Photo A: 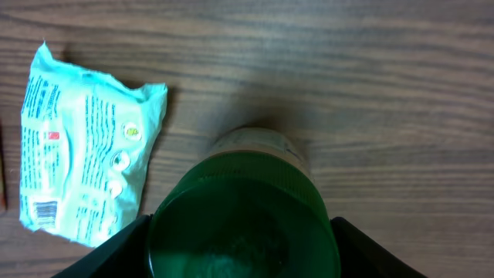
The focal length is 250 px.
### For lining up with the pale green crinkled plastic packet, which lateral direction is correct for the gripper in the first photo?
Left.

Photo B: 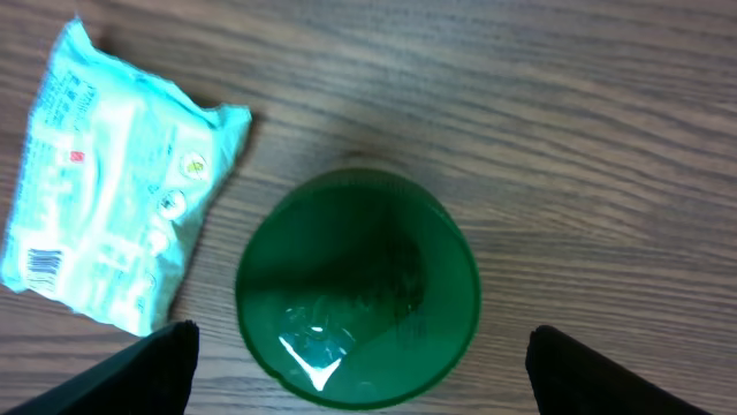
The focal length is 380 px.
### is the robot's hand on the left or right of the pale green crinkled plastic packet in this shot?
Right.

